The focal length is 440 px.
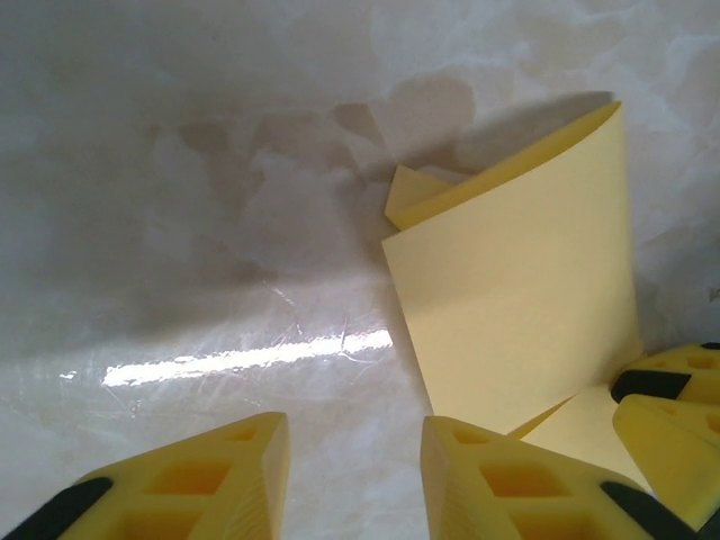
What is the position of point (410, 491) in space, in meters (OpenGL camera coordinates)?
(0.021, -0.080, -0.161)

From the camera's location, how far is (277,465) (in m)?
0.082

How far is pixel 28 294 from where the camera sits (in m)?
0.099

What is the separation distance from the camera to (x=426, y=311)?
0.432 ft

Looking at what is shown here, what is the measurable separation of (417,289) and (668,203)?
10.4 cm

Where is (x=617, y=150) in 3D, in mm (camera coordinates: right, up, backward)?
(79, 37, -132)

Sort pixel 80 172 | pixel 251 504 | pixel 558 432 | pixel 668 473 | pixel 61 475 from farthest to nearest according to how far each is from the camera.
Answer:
pixel 558 432, pixel 668 473, pixel 61 475, pixel 80 172, pixel 251 504

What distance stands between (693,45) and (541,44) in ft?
0.193

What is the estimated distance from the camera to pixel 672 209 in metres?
0.159

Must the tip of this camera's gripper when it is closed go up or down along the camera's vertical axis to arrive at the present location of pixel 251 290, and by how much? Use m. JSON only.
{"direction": "up", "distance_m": 0.030}

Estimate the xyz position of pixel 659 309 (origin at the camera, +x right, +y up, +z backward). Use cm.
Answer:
(12.3, -1.4, -17.6)

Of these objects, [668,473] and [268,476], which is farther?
[668,473]

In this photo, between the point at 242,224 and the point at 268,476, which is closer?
the point at 268,476

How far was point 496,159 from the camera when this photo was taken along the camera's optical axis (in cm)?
12.8

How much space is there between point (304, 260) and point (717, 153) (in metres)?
0.155

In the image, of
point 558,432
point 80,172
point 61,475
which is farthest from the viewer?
point 558,432

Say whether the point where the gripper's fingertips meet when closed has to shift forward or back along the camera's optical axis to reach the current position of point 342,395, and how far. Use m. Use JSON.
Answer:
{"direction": "forward", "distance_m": 0.043}

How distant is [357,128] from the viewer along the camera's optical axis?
0.365ft

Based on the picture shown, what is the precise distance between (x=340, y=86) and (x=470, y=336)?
8.4cm

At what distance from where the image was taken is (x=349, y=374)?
0.443ft

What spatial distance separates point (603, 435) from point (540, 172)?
0.128m

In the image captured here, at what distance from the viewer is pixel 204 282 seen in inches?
4.37

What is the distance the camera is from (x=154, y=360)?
0.113 meters

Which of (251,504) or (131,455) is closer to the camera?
(251,504)

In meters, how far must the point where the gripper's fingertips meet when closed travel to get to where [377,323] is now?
0.044

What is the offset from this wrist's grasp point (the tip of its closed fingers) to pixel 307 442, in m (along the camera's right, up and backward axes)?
(-0.015, -0.019, -0.045)
